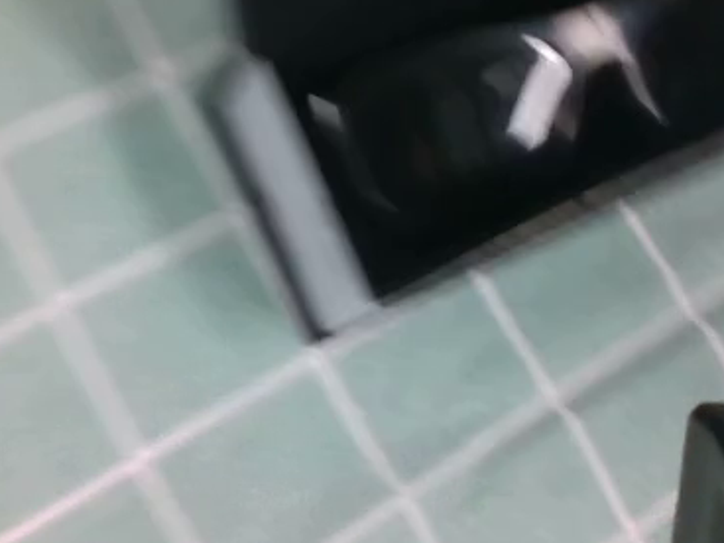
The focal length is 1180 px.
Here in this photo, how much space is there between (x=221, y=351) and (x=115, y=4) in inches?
3.37

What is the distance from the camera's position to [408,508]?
26.8cm

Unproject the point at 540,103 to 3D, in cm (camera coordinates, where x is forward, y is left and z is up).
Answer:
(26.3, -3.9, 3.7)

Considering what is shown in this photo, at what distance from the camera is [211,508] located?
0.256m

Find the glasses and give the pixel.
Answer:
(555, 87)

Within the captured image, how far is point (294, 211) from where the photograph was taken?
0.254m

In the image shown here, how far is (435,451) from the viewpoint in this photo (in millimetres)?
273

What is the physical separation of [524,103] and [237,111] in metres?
0.064

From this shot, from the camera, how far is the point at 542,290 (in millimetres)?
291

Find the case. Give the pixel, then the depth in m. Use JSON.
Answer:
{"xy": [290, 217], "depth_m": 0.258}

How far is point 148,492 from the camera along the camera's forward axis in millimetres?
252

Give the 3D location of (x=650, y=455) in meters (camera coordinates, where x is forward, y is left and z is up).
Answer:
(0.290, -0.069, -0.044)

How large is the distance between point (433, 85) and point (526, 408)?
81mm

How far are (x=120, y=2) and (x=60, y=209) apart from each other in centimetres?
5.3

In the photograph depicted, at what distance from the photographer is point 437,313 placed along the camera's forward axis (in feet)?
0.922

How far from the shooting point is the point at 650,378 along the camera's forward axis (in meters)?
0.294
